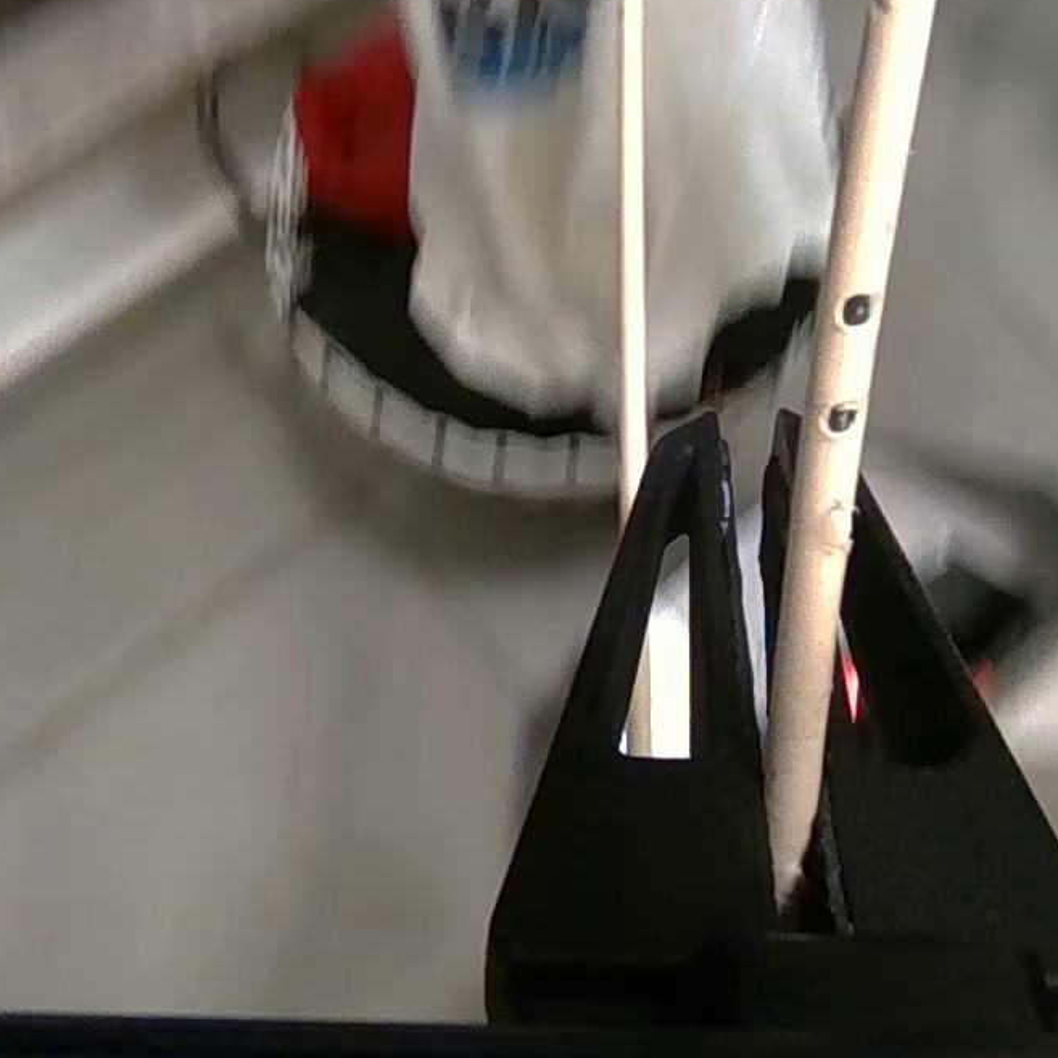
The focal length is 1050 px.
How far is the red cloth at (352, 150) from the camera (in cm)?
69.2
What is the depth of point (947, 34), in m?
1.126
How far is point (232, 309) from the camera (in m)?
0.976
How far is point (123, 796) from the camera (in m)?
0.871
